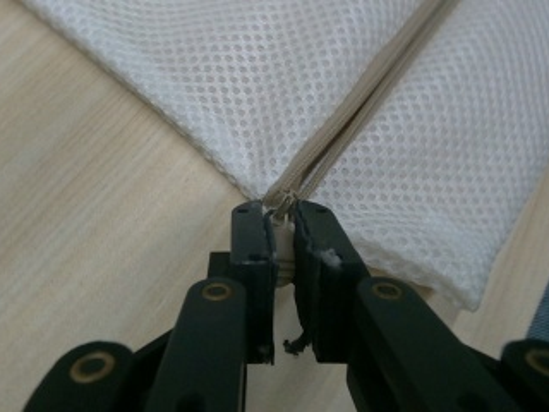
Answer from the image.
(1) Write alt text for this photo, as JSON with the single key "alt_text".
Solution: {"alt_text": "Black gripper jaws at the end of a beige zipper on a white mesh bag, over a light wood-grained surface."}
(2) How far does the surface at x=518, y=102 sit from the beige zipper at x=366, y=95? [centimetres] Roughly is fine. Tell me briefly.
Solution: approx 7 cm
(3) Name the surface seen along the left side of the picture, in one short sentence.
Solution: It is a light, wood-grained surface, like a tabletop.
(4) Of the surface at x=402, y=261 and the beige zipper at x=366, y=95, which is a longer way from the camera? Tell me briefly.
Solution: The beige zipper at x=366, y=95 is further.
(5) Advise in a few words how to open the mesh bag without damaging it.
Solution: Hold the fabric flat, pull the zipper gently.
